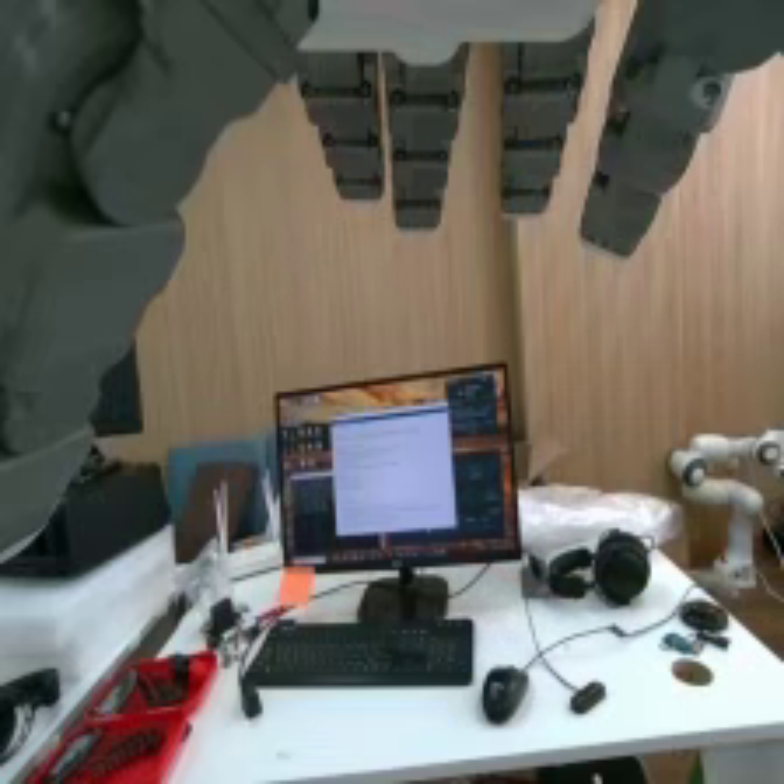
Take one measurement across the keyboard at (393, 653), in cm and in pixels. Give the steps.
True size ≈ 42.7 cm
Opposite edges: (256, 656), (470, 652)
Size in the image = √((470 − 256)² + (656 − 652)²) = 214 px
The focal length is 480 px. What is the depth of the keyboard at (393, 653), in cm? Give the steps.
Distance = focal length × true size ÷ size in the image = 480 × 42.7 ÷ 214 = 95.8 cm
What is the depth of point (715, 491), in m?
2.333
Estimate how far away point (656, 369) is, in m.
2.470
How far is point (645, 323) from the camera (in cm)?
245.0
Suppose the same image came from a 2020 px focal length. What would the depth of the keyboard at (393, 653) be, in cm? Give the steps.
Distance = focal length × true size ÷ size in the image = 2020 × 42.7 ÷ 214 = 403.1 cm
